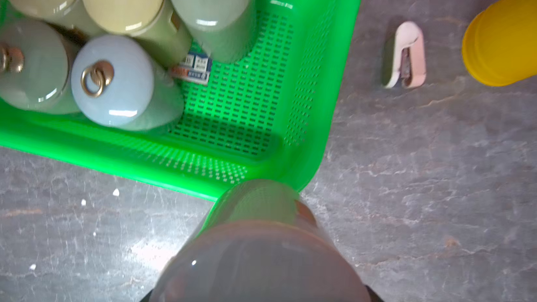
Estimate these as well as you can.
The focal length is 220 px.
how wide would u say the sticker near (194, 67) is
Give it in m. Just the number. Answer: 0.042
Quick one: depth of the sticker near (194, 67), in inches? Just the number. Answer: 11.5
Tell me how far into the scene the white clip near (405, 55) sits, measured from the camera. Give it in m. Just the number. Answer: 0.263
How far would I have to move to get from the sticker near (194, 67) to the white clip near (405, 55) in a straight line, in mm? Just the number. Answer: 262
